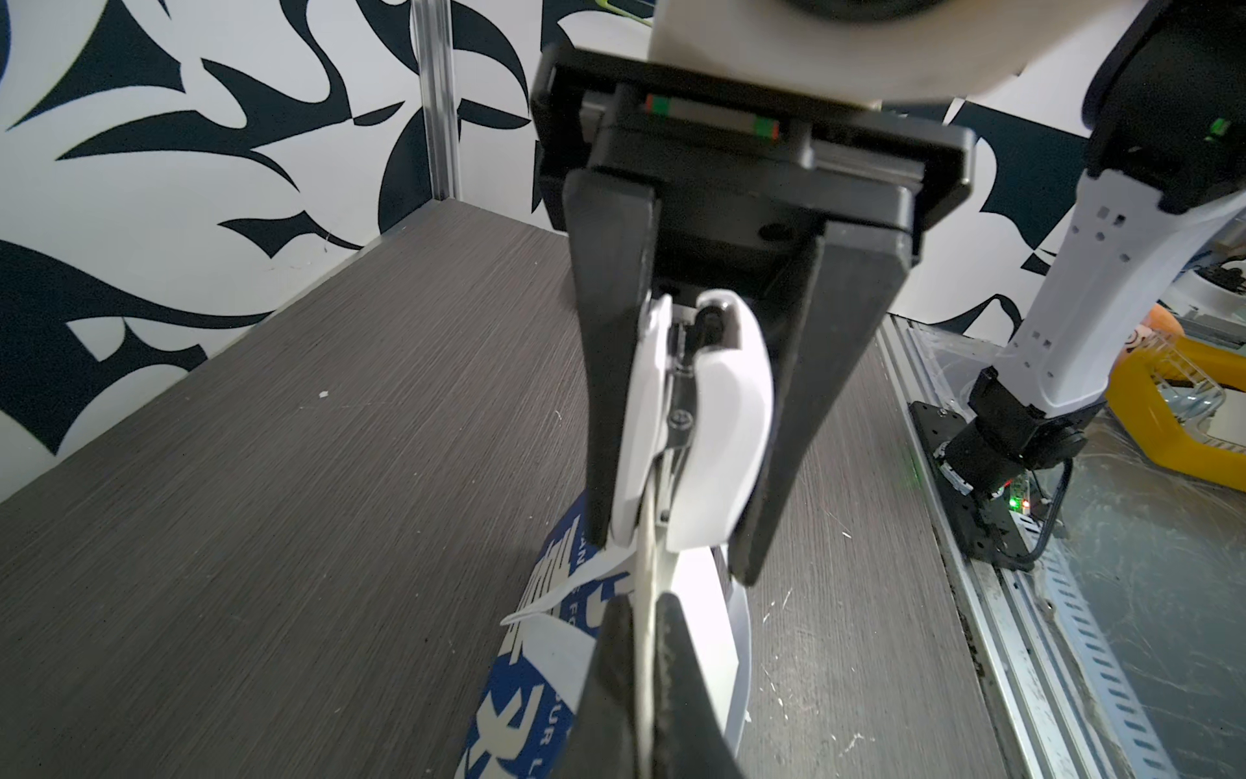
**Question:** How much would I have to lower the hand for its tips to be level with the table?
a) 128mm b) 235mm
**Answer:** b

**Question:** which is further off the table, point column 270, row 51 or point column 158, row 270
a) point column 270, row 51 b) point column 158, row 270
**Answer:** a

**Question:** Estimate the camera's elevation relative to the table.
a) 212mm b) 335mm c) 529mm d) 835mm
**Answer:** b

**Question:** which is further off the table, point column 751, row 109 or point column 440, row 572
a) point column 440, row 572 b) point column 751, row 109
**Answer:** b

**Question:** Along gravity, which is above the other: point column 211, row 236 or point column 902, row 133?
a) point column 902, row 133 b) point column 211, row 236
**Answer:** a

